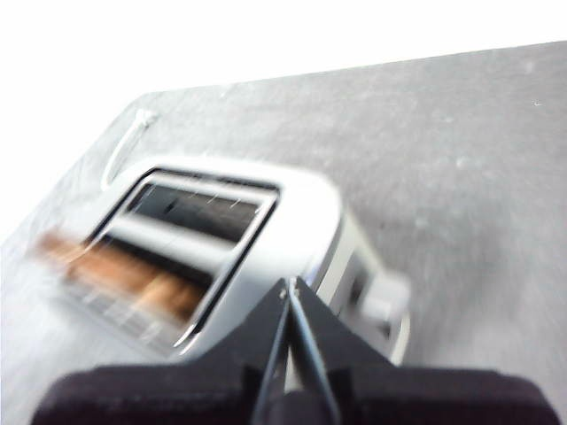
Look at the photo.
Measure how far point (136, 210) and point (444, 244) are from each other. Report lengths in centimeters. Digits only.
27.7
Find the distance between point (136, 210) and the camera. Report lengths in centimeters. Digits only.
32.2
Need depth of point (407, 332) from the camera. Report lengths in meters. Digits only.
0.315
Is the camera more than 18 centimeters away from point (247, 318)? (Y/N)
N.
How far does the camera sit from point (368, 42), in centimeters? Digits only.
59.6
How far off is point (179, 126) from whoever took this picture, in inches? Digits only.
31.4
